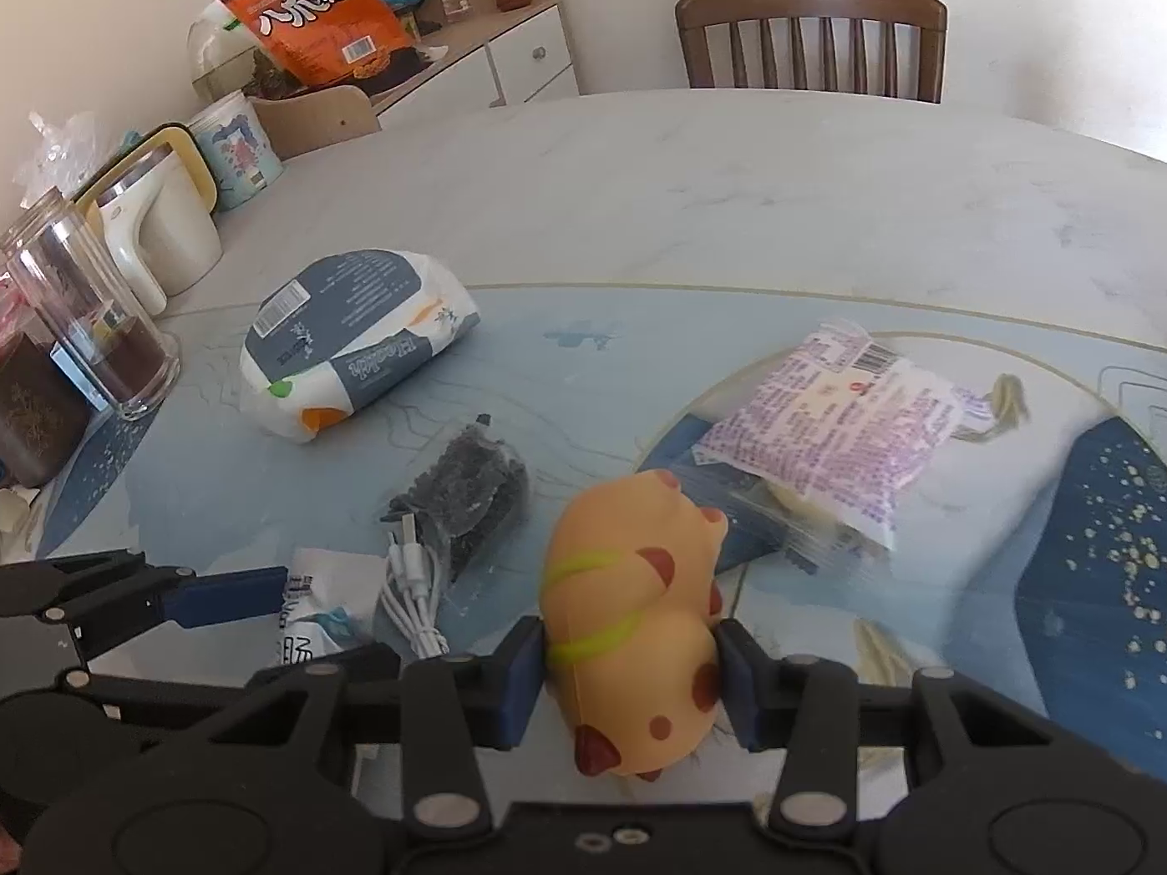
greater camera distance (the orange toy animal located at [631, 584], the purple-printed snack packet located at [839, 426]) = The purple-printed snack packet
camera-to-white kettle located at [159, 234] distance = 40 cm
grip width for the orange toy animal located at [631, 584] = 4 cm
